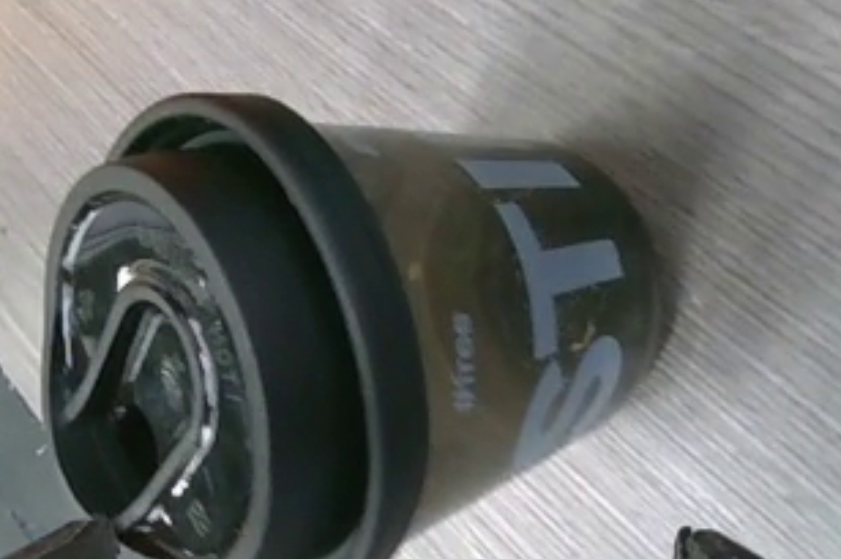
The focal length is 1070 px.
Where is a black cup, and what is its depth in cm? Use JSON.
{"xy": [320, 334], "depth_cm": 14.8}
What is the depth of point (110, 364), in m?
0.178
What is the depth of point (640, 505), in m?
0.240
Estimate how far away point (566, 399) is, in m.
0.190
